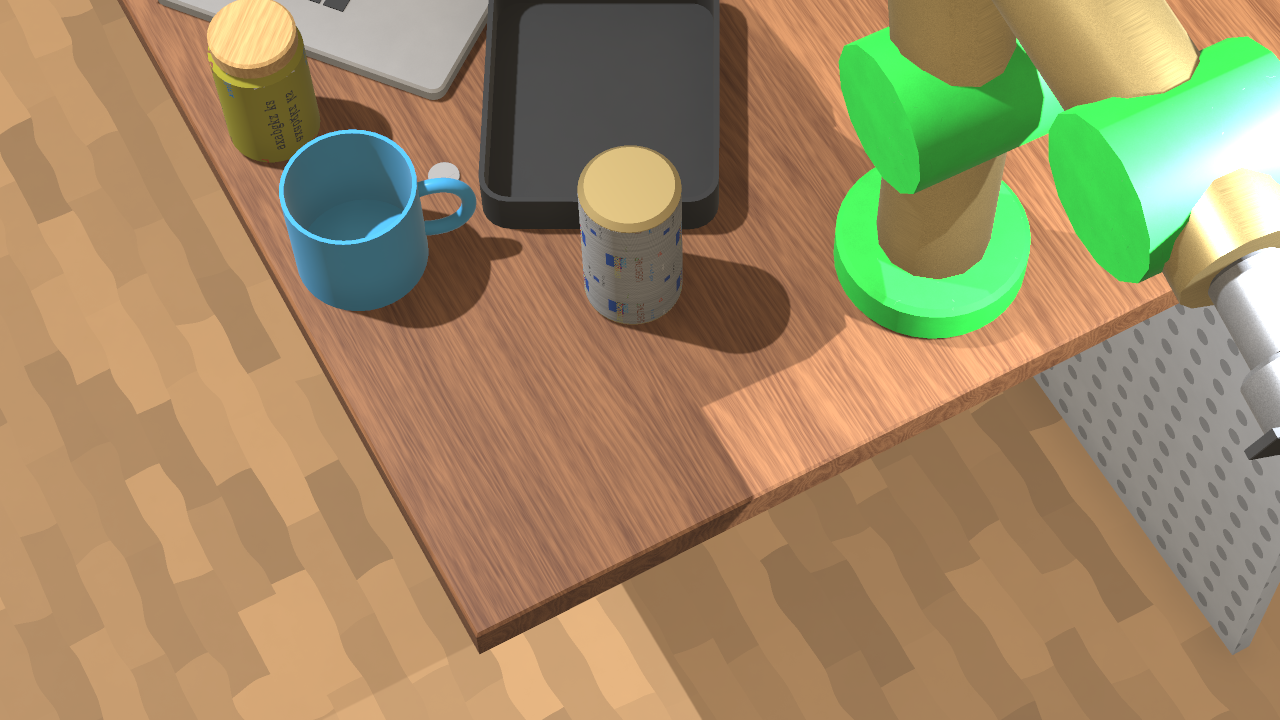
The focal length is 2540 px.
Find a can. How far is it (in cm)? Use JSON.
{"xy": [631, 234], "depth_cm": 159.6}
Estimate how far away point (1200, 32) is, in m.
1.808
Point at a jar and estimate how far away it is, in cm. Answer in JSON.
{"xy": [262, 79], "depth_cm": 168.4}
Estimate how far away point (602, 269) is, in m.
1.643
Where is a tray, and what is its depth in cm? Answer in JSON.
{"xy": [596, 101], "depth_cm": 178.4}
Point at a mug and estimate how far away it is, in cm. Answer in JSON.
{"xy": [360, 204], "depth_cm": 174.4}
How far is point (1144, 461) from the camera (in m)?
2.494
